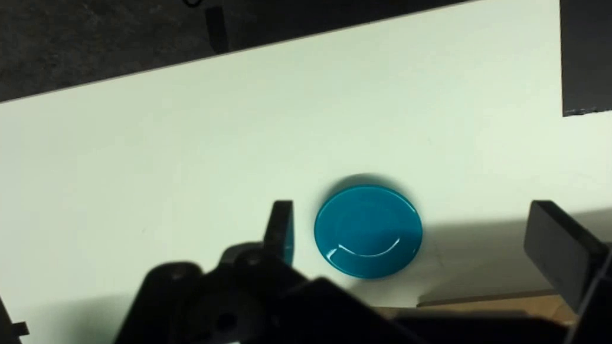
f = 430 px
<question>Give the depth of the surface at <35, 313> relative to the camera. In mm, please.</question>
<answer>528 millimetres</answer>
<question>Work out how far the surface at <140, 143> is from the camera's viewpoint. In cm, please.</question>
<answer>42.6 centimetres</answer>
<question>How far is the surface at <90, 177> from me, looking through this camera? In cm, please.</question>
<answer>45.0 centimetres</answer>
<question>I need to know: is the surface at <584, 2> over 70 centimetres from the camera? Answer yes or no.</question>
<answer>No</answer>
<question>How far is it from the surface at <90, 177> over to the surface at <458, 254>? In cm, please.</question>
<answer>37.4 centimetres</answer>
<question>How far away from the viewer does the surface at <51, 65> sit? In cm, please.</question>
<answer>134.6 centimetres</answer>
